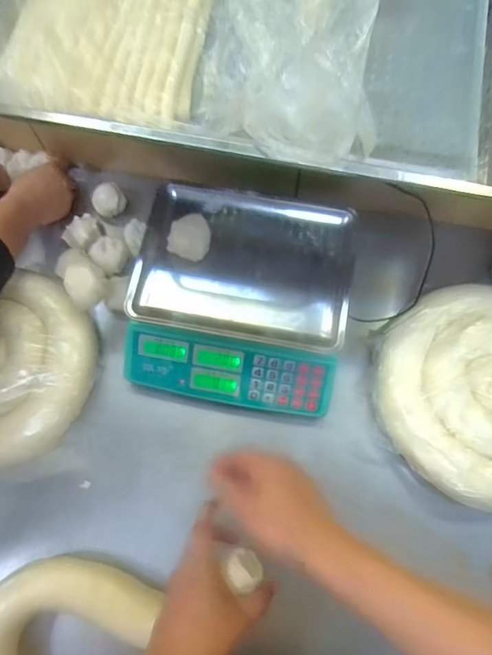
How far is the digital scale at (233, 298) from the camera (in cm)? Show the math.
Opposite edges: (129, 280), (348, 316)
Actual span ≈ 29.9 cm
Span in the image = √((348 - 129)² + (316 - 280)²) = 222 px
Focal length ≈ 480 px
Depth = focal length × actual span / span in the image = 480 × 29.9 / 222 = 64.6 cm
